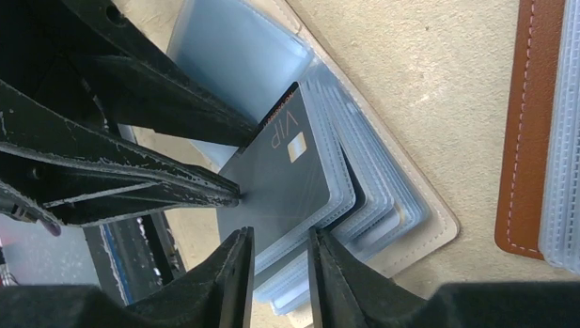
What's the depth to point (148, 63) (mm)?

~168 mm

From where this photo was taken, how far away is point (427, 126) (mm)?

~145 mm

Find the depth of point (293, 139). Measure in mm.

~161 mm

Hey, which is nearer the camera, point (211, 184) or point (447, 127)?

point (447, 127)

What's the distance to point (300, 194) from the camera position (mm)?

~156 mm

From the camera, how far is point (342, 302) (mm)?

~78 mm

